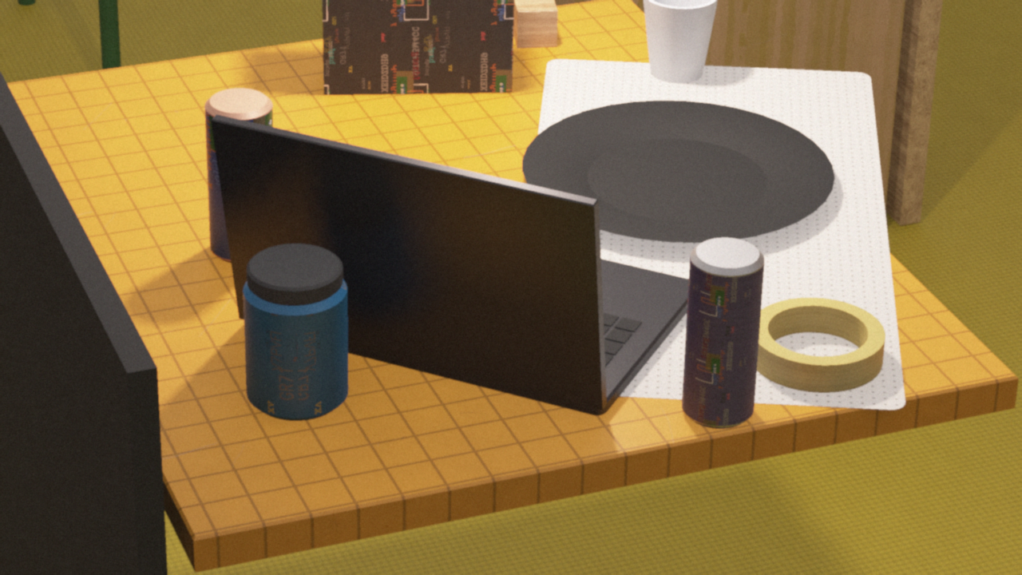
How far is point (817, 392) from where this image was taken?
2114mm

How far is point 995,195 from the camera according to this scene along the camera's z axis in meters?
3.979

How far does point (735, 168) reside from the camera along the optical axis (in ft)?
7.951

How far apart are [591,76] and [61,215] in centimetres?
69.9

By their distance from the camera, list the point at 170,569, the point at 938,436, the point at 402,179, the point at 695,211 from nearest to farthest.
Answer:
the point at 402,179 → the point at 695,211 → the point at 170,569 → the point at 938,436

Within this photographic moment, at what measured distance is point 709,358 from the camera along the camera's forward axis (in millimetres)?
2037

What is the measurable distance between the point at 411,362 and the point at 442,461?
0.126m

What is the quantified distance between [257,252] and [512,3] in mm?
486

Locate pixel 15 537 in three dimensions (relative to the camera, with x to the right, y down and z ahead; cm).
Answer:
(-42.4, 21.4, 243.1)

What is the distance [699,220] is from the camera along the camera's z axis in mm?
2339

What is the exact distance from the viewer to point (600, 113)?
2489mm

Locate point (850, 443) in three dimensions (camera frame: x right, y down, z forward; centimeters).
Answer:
(40.8, 18.7, 340.9)

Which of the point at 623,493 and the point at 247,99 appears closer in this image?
the point at 247,99

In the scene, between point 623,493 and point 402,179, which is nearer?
point 402,179

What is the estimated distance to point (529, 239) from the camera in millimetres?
2001

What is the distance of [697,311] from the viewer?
79.76 inches

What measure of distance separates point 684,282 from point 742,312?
0.217 m
